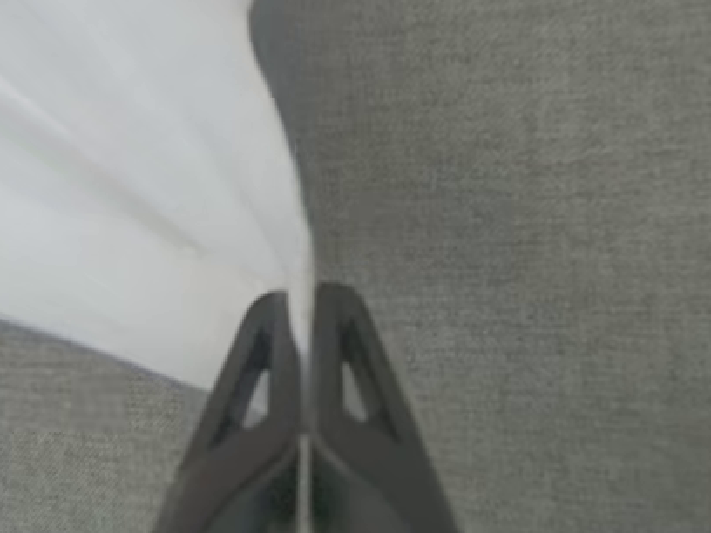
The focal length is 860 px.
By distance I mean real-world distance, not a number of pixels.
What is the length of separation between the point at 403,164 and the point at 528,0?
0.030 metres

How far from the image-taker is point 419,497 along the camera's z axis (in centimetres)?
7.3

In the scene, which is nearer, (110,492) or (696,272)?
(696,272)

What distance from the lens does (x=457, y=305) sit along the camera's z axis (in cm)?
13.2

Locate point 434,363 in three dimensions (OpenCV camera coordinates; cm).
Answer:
(1.2, 1.4, 13.5)

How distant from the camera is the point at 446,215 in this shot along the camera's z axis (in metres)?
0.130

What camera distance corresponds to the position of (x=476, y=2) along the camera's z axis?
0.404ft

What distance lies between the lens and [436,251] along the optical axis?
132 mm

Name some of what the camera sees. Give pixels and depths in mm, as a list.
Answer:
- white sleeve [14, 63]: 133 mm

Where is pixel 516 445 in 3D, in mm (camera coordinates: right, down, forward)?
(23, 26, 134)

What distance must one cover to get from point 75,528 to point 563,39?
118mm

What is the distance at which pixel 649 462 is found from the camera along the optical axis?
129 mm

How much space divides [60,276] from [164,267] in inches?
0.76

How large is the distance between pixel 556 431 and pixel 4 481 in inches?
3.88

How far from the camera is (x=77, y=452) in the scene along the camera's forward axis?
0.154 metres

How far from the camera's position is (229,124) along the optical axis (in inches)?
5.12

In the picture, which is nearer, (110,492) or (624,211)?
(624,211)
